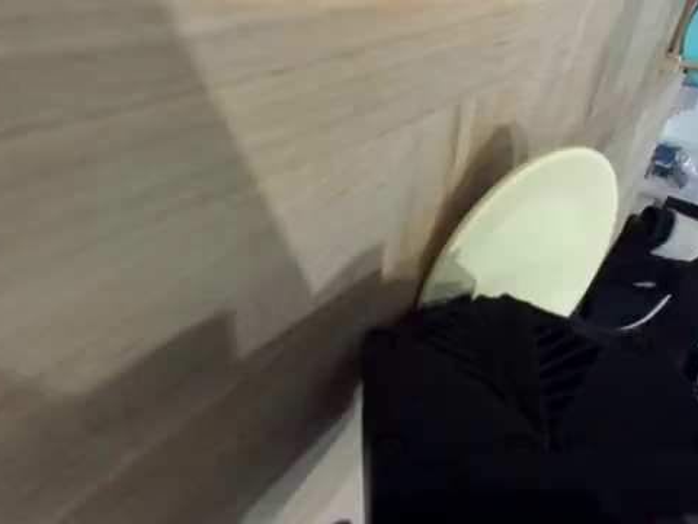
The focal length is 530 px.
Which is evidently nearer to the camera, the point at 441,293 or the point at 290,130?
the point at 290,130

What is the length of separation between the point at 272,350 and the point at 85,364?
0.05 m

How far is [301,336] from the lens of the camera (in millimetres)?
130

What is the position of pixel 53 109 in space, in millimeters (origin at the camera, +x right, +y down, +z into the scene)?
(-34, -18, 62)

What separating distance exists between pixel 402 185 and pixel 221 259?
0.217 ft

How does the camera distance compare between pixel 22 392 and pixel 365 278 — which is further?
pixel 365 278

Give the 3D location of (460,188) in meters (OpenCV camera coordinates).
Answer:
(0.036, -0.024, 0.171)

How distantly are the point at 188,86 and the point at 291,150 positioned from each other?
27 millimetres

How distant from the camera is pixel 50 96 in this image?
61 mm

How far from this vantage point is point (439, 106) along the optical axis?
148 mm

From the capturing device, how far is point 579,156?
18.8cm

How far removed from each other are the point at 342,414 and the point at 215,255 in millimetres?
95

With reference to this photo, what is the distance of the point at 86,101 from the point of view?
6.4cm

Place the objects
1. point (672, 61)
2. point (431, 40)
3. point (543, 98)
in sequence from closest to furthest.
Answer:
1. point (431, 40)
2. point (543, 98)
3. point (672, 61)

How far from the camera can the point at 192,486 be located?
0.11 metres

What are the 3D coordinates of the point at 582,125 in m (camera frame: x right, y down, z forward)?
(0.143, -0.083, 0.325)

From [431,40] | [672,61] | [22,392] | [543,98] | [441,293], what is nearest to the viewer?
[22,392]

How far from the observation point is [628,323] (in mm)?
1933

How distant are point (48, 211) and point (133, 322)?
24 millimetres

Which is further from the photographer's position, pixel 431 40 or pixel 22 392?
pixel 431 40

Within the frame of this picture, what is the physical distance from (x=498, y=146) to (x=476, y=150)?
23 millimetres

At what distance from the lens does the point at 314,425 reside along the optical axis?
0.511ft

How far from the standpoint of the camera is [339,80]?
105 mm
